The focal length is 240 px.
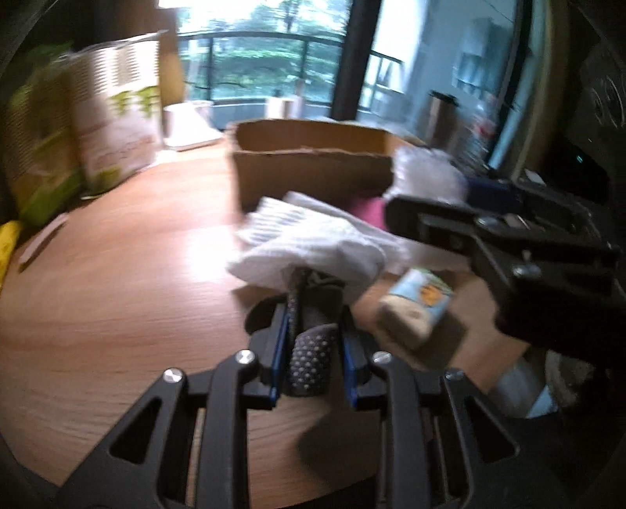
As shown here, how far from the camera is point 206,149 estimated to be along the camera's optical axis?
364mm

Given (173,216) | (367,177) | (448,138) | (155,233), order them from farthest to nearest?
(448,138), (367,177), (173,216), (155,233)

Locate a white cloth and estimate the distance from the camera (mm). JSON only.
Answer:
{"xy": [313, 251], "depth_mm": 109}

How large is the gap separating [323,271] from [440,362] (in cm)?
13.6

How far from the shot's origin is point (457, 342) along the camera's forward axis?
0.173 m

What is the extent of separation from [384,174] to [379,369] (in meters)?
0.247

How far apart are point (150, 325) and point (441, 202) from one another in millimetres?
196

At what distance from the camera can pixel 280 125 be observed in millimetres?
312

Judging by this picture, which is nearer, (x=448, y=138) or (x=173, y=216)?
(x=173, y=216)

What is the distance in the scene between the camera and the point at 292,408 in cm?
12.6

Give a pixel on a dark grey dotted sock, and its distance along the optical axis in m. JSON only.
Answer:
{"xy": [311, 360], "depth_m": 0.089}

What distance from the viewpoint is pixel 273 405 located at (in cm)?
6.7

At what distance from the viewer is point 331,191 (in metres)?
0.273

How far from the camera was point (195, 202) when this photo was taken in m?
0.253

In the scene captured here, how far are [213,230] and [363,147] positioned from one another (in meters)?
0.280

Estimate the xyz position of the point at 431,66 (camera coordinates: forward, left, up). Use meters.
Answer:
(1.521, -1.129, 1.745)

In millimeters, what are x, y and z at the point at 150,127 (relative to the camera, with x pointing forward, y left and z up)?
(263, 241, 188)

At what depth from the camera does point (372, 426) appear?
0.399ft

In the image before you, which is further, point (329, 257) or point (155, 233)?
point (155, 233)
